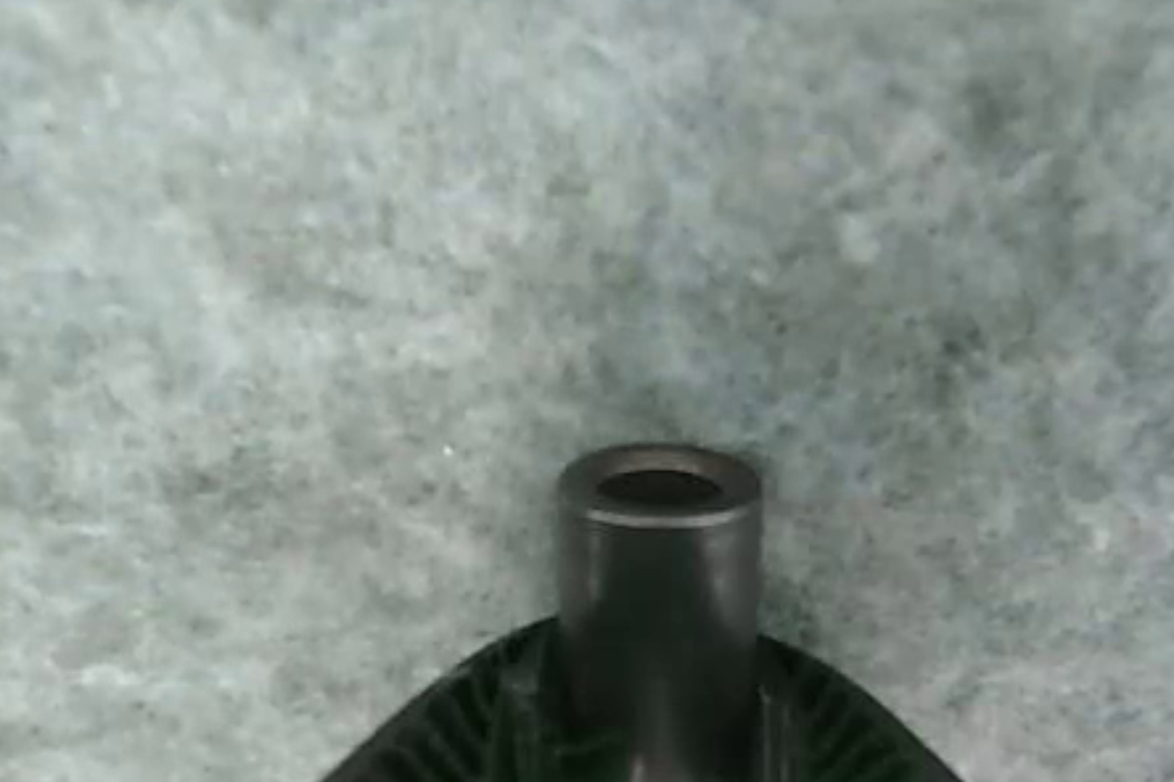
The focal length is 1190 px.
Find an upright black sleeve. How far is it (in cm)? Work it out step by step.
Pixel: (657, 619)
Endpoints: (561, 647), (757, 647)
Size in the image = 757 - 561 = 196 px
Real size ≈ 1.8 cm
Depth = focal length × real size / size in the image = 1190 × 1.8 / 196 = 10.9 cm
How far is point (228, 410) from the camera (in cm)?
11.5
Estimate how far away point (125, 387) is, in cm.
11.4
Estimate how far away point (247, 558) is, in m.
0.120
